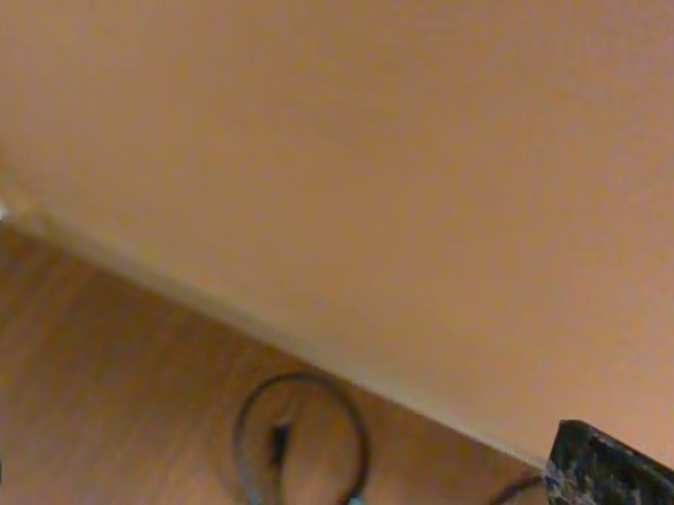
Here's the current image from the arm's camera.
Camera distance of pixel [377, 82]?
Around 25.9 centimetres
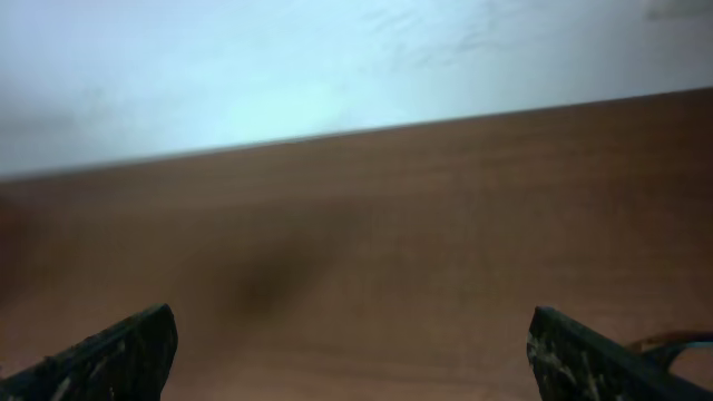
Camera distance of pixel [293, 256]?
Around 54.1 centimetres
